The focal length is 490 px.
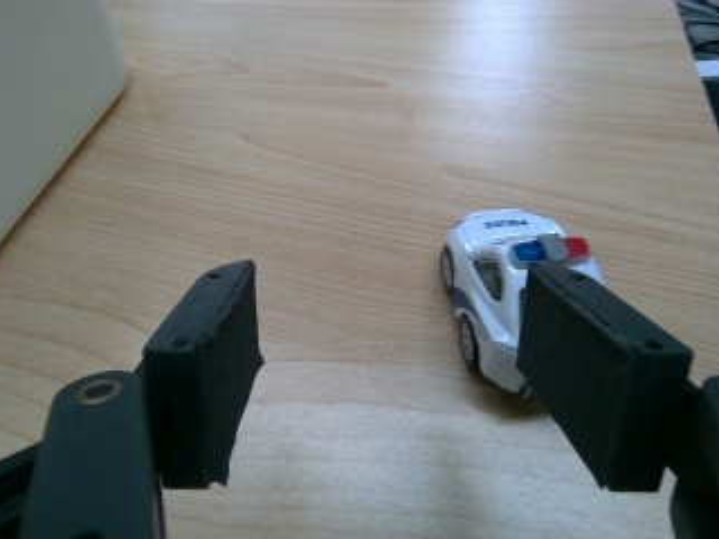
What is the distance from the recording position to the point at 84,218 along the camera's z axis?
0.19m

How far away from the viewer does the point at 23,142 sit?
0.18m

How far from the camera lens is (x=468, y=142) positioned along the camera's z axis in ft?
0.70

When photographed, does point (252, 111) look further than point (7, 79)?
Yes

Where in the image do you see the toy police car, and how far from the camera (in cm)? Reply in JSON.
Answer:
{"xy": [508, 295], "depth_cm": 13.1}

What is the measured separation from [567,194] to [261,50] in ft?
0.56

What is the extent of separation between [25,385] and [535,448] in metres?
0.15

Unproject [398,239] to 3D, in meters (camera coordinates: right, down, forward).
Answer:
(0.015, -0.011, 0.183)

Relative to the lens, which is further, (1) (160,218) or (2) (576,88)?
(2) (576,88)

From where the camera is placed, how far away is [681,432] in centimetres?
7.0

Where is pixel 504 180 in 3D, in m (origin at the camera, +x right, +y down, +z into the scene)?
(0.059, -0.036, 0.201)

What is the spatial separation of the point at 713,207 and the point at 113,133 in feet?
0.83

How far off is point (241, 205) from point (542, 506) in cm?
14.5

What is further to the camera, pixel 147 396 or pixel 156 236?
pixel 156 236

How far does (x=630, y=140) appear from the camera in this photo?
216 mm

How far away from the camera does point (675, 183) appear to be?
0.20 meters

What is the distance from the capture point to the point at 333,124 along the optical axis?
0.728 feet

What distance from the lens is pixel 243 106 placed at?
23.0 cm
